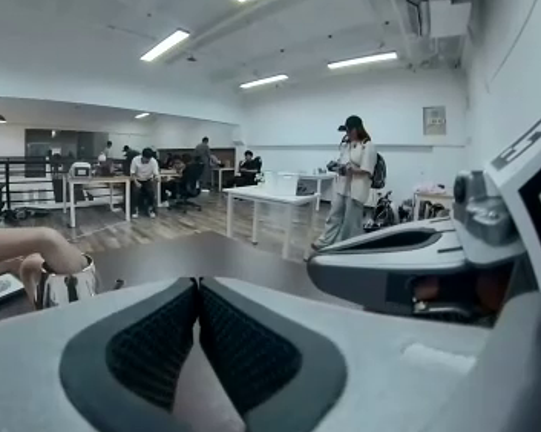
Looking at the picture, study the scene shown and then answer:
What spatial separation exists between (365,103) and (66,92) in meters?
6.119

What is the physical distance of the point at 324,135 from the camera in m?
5.369

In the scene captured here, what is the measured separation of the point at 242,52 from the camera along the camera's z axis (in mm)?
4147

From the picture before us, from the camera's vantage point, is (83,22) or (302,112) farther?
(302,112)

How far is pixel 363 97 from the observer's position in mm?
4743

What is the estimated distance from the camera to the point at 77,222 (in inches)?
110.77

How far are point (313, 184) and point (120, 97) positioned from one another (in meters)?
4.741

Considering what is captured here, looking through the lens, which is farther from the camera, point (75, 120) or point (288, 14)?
point (75, 120)

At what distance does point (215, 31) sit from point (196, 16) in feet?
1.515

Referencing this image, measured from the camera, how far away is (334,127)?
521.6 centimetres

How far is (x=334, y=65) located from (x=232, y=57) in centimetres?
223.6

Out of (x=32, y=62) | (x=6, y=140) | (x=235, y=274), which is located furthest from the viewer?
(x=6, y=140)

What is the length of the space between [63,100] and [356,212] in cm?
501.4

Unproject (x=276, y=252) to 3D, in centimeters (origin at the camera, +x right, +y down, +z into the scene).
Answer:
(8.1, 44.3, 295.8)

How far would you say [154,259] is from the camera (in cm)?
74.6

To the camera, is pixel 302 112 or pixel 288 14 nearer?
pixel 288 14

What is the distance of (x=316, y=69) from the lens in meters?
4.782

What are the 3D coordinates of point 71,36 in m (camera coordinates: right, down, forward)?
(-3.429, -3.213, 2.306)

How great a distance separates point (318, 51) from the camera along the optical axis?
4111 mm

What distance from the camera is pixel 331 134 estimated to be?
5.277 meters

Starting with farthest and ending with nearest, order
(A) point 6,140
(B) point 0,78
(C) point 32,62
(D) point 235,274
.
1. (A) point 6,140
2. (C) point 32,62
3. (B) point 0,78
4. (D) point 235,274

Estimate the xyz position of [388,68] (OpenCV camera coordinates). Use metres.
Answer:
(2.710, -2.940, 4.341)

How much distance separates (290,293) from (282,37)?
4580 mm
